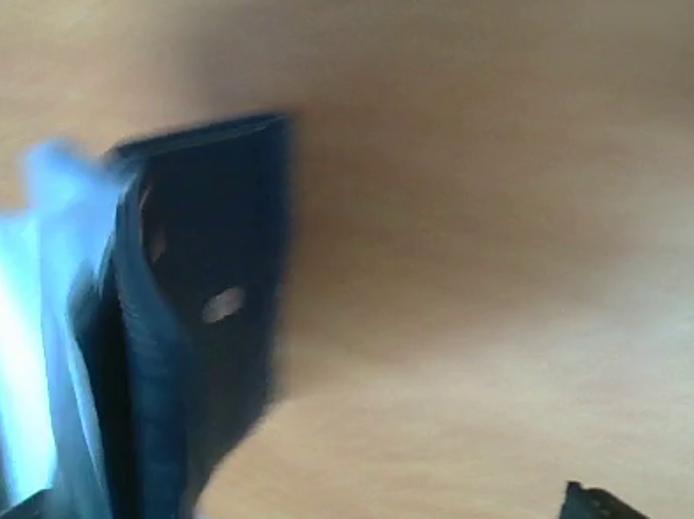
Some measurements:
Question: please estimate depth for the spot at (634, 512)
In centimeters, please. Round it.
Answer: I'd estimate 8 centimeters.

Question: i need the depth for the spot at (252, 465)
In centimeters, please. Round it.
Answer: Somewhere near 26 centimeters.

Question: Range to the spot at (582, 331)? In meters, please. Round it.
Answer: Somewhere near 0.17 meters.

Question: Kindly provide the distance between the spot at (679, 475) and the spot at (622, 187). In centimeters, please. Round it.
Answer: It comes to 7 centimeters.

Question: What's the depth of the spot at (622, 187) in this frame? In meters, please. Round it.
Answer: Somewhere near 0.15 meters.

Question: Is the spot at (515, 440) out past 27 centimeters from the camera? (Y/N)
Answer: N

